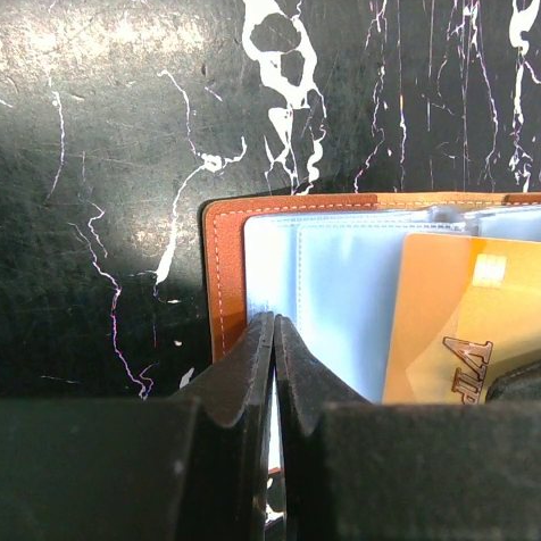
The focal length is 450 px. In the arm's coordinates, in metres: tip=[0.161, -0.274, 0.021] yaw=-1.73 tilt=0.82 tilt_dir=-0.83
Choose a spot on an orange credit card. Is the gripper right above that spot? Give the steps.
Orange credit card: at (487, 307)
Going straight down, the gripper lands at: (259, 318)
Error right in the picture ≈ 0.047 m
Error up in the picture ≈ 0.012 m
Picture right, in the arm's axes = (cos(yaw), sin(yaw)) = (cos(-1.73), sin(-1.73)) = (-0.159, -0.987)
Picture up, in the arm's axes = (-sin(yaw), cos(yaw)) = (0.987, -0.159)
Move = error right × picture right + error up × picture up = 0.047 × (-0.159, -0.987) + 0.012 × (0.987, -0.159) = (0.004, -0.048) m
Goal = tip + move = (0.161, -0.274) + (0.004, -0.048) = (0.165, -0.322) m
Distance to move = √(0.004² + (-0.048)²) = 0.048 m
Lined up (within 0.02 m)? 0.048 ≥ 0.02, so no
